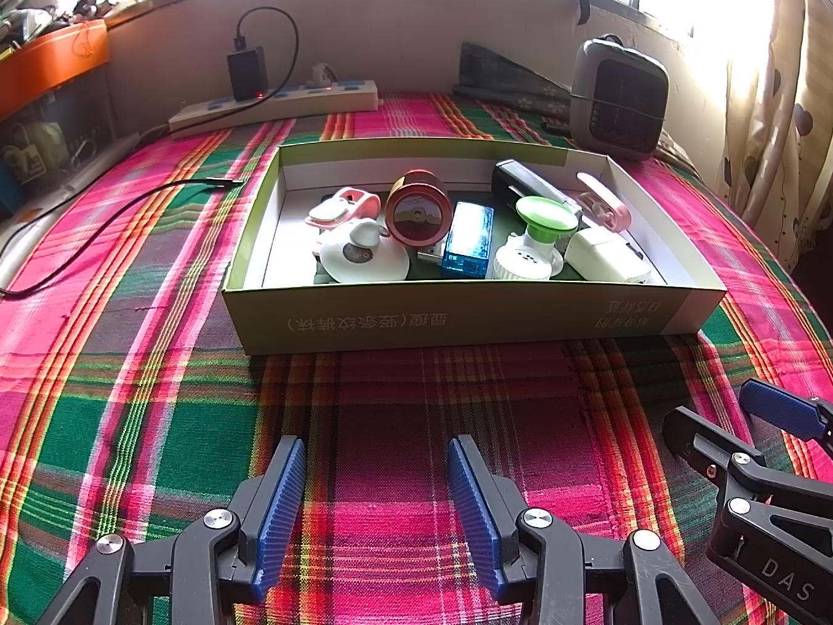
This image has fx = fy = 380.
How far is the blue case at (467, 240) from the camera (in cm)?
18.1
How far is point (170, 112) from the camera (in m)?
0.435
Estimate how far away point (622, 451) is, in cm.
12.2
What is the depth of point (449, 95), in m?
0.441
